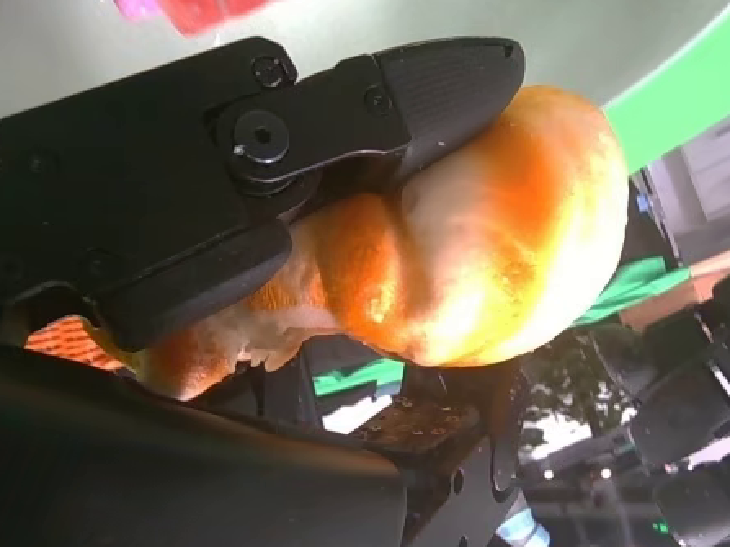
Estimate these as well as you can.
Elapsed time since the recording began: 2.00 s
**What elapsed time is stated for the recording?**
The stated elapsed time is 2.00 s.

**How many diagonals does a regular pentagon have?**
A regular pentagon has five diagonals.

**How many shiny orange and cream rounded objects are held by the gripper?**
The gripper is holding one such object.

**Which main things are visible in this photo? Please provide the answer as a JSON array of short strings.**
["black robotic gripper", "shiny orange and cream rounded object", "pale surface with a green edge", "pinkish-red item"]

**Taking the roll located at column 489, row 239 as the closer one, how much farther is the point at column 611, row 503?**
511.5 centimeters

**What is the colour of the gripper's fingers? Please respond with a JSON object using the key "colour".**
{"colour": "black"}

